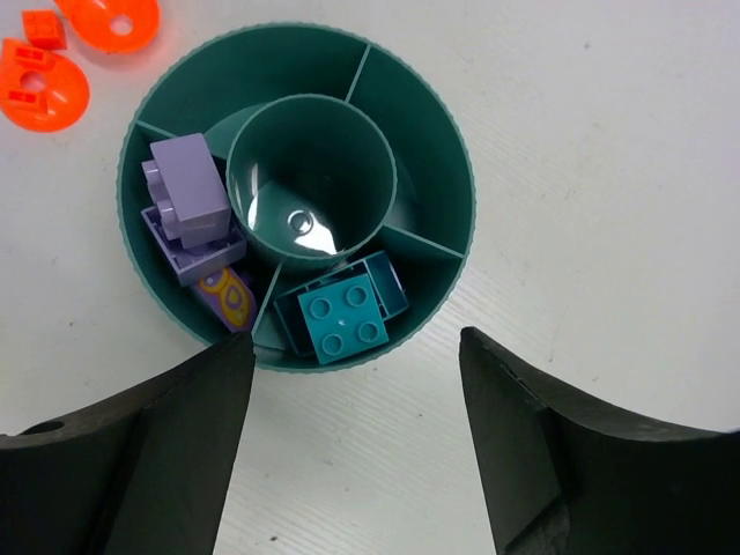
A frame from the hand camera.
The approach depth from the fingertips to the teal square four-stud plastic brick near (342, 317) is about 0.031 metres.
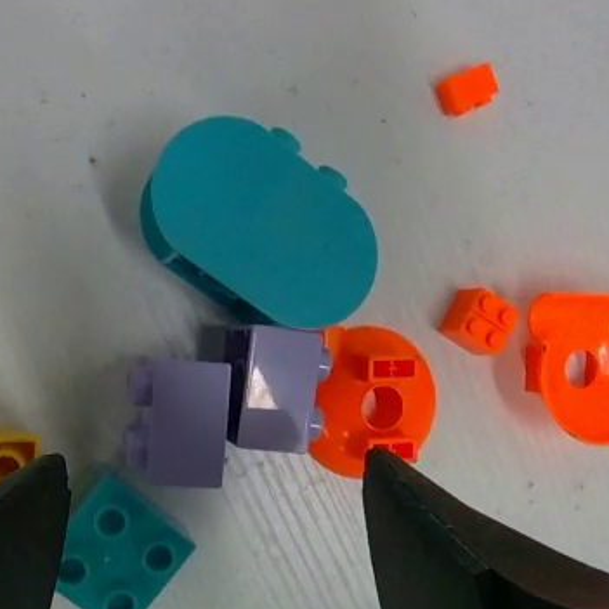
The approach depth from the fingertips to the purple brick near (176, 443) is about 0.016 metres.
